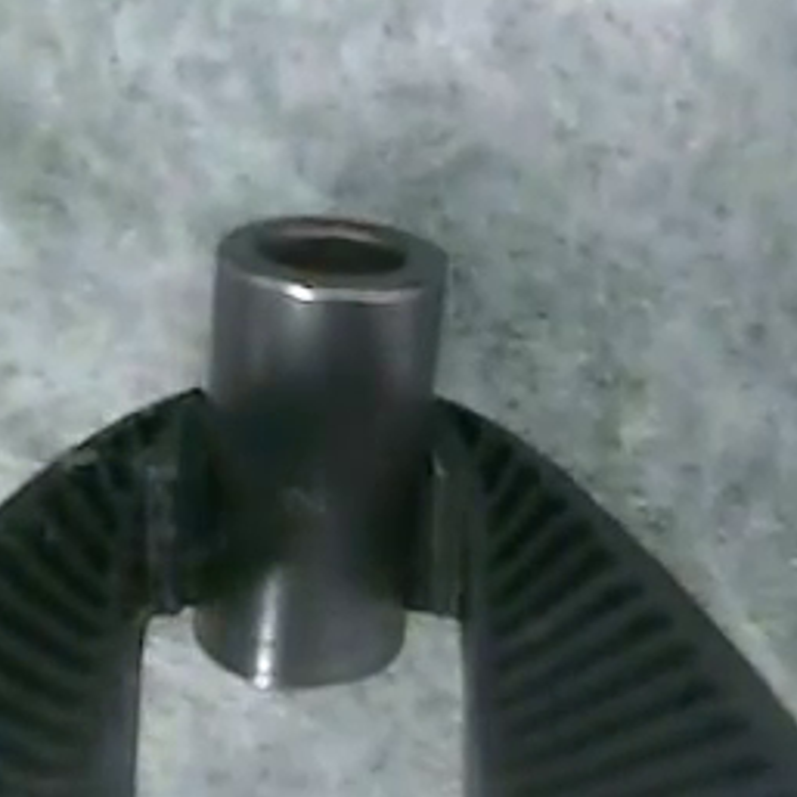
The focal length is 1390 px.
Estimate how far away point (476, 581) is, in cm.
10.4
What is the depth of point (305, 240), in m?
0.12
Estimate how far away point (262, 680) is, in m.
0.12
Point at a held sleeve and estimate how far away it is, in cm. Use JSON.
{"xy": [327, 336], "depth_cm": 10.7}
